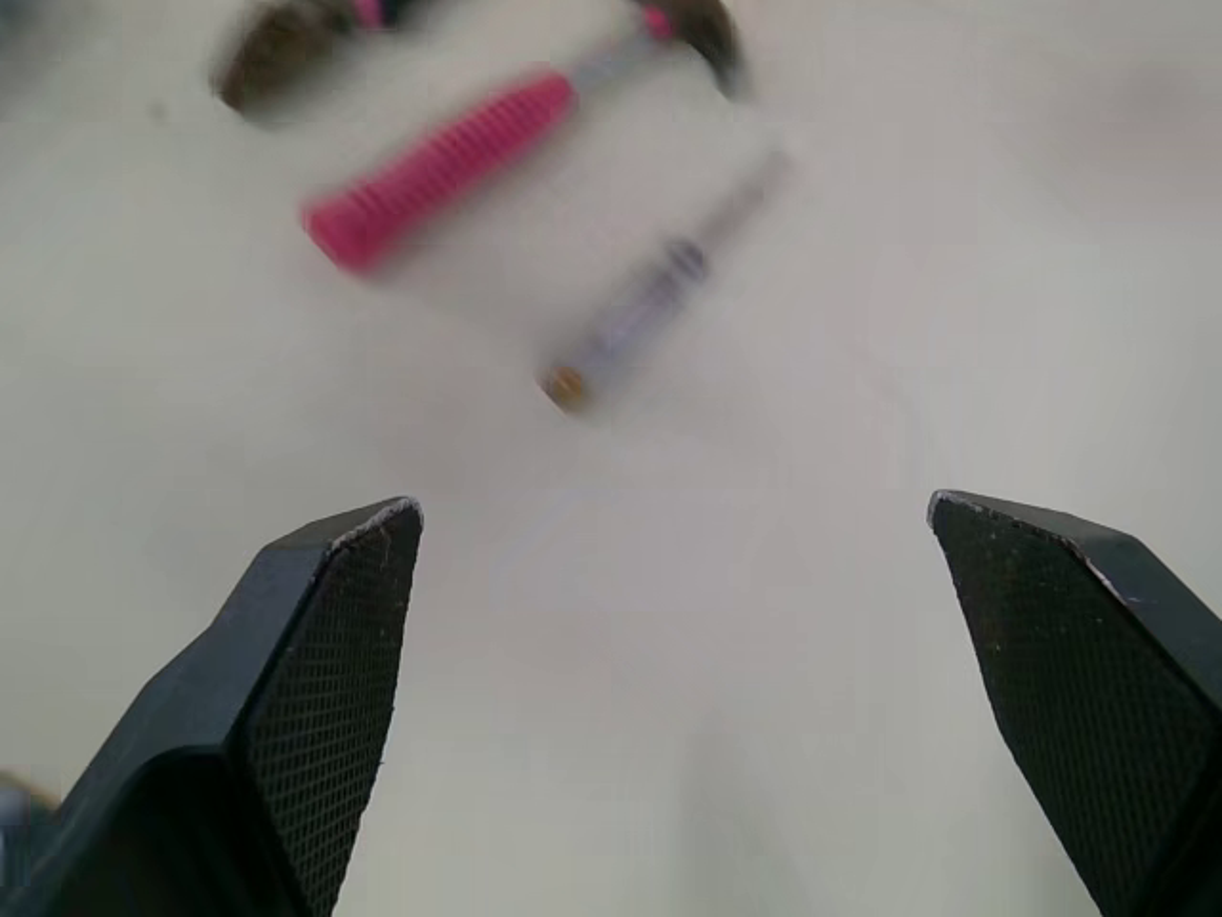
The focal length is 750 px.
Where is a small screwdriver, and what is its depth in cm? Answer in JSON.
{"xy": [652, 300], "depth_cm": 23.2}
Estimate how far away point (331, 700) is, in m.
0.069
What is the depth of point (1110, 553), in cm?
7.0
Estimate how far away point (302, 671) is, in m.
0.064
